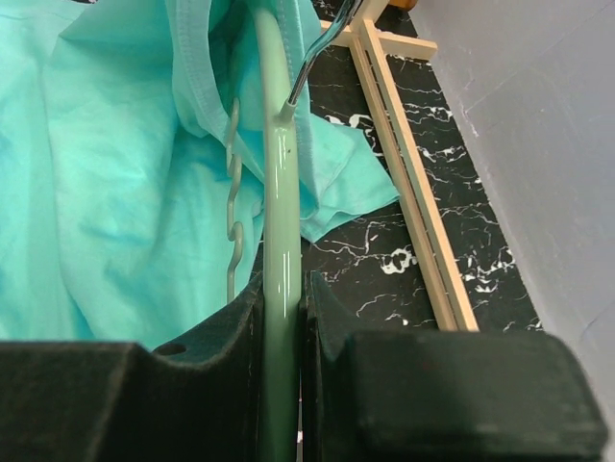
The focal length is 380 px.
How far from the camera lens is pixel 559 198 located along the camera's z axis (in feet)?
1.435

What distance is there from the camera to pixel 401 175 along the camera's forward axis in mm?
421

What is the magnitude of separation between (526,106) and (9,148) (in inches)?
21.00

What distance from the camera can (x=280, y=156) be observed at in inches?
4.97

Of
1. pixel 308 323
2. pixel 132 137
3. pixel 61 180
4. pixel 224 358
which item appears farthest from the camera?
pixel 132 137

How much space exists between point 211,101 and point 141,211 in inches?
4.76

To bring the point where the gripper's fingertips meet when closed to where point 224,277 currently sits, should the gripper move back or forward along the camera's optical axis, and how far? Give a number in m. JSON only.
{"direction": "forward", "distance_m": 0.162}

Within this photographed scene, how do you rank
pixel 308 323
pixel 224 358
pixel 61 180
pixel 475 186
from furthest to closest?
pixel 475 186 → pixel 61 180 → pixel 308 323 → pixel 224 358

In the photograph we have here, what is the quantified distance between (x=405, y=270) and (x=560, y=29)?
0.325m

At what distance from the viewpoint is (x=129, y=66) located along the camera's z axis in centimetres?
27.7

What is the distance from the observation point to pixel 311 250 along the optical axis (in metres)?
0.363

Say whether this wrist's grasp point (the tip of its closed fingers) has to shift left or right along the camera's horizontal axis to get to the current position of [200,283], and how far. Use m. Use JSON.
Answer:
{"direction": "left", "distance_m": 0.078}

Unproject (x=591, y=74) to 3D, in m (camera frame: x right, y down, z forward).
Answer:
(0.303, -0.171, 0.400)

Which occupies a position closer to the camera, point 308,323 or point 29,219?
point 308,323

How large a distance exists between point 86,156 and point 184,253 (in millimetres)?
98

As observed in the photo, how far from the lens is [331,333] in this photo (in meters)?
0.083

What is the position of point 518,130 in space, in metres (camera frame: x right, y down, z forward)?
(0.265, -0.131, 0.472)

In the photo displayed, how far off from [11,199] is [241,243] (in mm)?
168

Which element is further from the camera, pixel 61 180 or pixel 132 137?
pixel 132 137

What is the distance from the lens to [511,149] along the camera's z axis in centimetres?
48.1

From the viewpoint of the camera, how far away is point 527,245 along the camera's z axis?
0.471 m

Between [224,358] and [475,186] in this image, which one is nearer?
[224,358]

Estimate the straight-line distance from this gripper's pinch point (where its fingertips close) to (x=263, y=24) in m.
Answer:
0.101

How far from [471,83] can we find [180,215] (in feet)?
1.435

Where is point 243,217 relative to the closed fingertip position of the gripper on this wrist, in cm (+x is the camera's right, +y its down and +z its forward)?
(-4.7, -3.2, 17.6)

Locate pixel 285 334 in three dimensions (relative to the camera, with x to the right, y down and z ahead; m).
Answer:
(-0.006, 0.028, 0.107)

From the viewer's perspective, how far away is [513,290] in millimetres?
454
